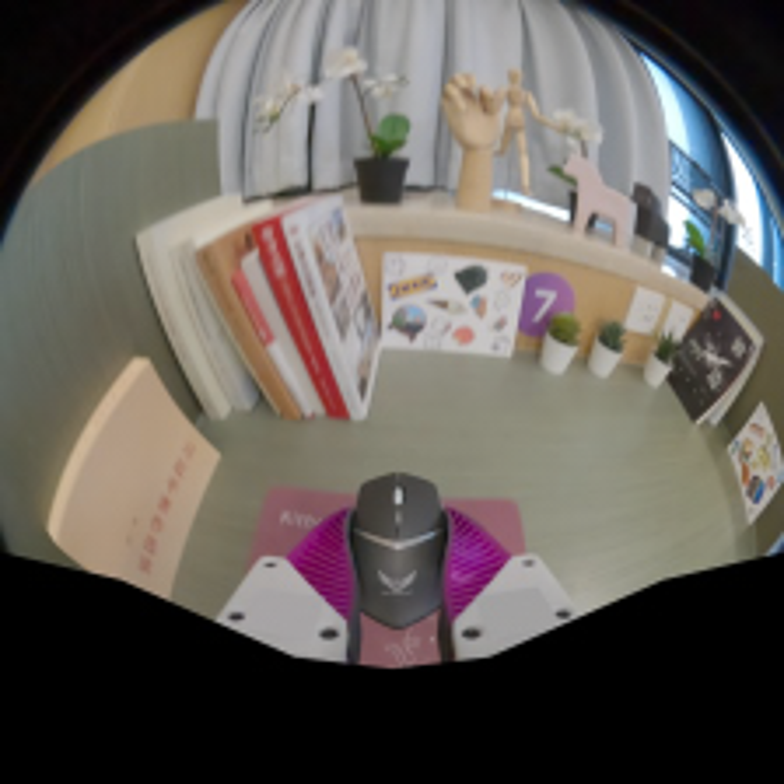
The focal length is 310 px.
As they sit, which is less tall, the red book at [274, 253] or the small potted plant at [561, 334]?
the small potted plant
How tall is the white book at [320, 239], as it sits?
237mm
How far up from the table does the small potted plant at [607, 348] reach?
93mm
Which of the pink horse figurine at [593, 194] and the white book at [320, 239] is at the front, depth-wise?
the white book
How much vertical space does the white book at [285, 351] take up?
200mm
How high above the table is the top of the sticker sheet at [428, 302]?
144mm
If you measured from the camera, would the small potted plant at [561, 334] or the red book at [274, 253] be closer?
the red book
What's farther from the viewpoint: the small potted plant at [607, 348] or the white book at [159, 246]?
the small potted plant
